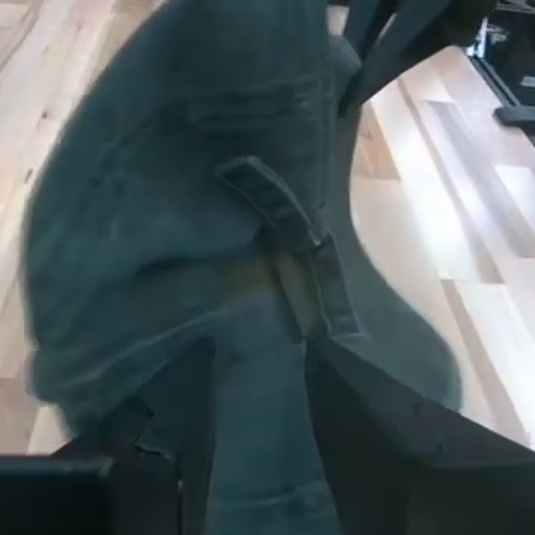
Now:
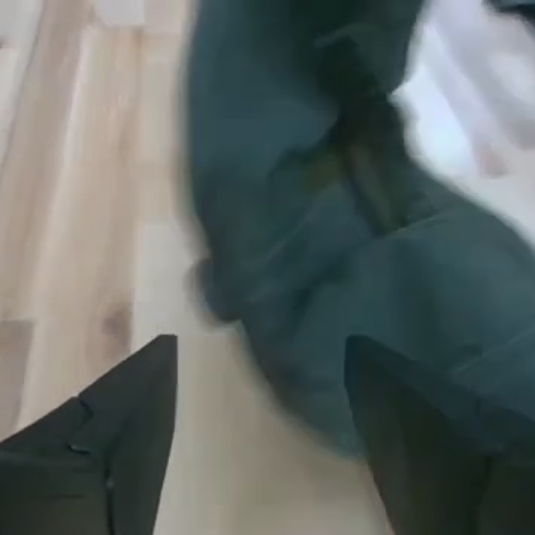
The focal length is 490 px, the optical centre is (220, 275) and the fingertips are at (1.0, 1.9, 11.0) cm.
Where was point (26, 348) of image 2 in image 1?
[34, 409]
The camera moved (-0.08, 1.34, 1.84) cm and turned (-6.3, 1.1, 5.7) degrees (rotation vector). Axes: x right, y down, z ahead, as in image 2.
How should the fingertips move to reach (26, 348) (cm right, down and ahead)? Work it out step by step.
In image 1: (34, 409)
Lens distortion: small
With the camera's turn undone = (34, 409) rotated by (6.3, -1.1, -5.7) degrees = (39, 371)
Shift in y = 371 - 348 = 23 px
Pixels from centre = 371 - 275 = 96 px
Depth = (focal length · move down - pixels from centre · move ahead) / shift = (490 · 1.34 - 96 · 1.84) / 23 = (656.6 - 176.64) / 23 = 479.96 / 23 = 20.9 cm
Right of the camera = (x - centre x) · depth / focal length = (26 - 220) · 20.9 / 490 = -8.3 cm
Down from the camera = (y - centre y) · depth / focal length = (348 - 275) · 20.9 / 490 = 3.1 cm
Offset = (right, down, depth) - fingertips = (-8.3, 3.1, 20.9) - (1.0, 1.9, 11.0) = (-9.3, 1.2, 9.9) cm
Would closing now pinch that exact spot? no
